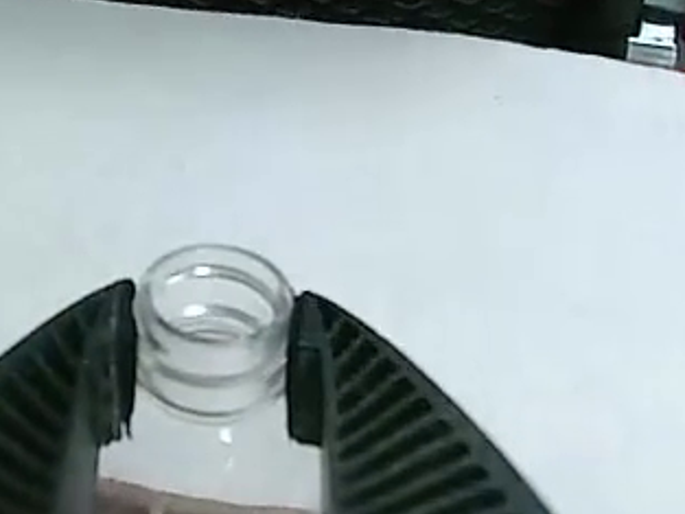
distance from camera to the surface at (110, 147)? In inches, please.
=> Around 13.9 inches
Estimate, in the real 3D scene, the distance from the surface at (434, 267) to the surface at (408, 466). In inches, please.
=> Around 8.7 inches
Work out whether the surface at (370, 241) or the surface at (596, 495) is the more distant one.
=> The surface at (370, 241)
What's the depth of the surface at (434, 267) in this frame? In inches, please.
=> Around 12.8 inches
